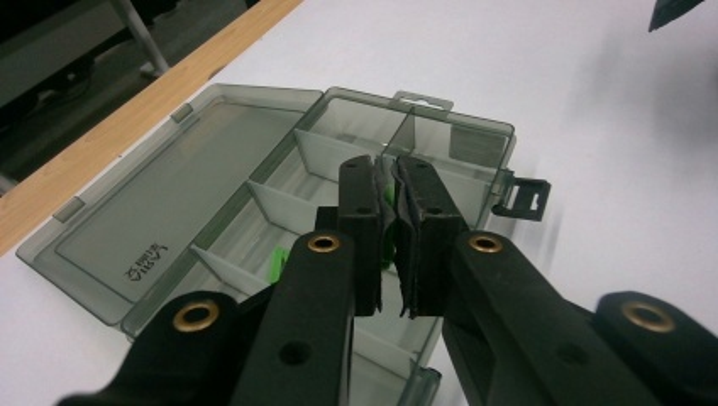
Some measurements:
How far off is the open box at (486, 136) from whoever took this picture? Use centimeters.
Somewhere near 22.9 centimeters.
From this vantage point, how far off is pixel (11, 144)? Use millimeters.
1540 millimeters from the camera.
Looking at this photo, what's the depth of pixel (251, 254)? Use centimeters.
23.2 centimeters.
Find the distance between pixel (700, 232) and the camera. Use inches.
8.1 inches or so.
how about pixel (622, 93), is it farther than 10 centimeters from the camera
yep
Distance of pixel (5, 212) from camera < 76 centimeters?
yep
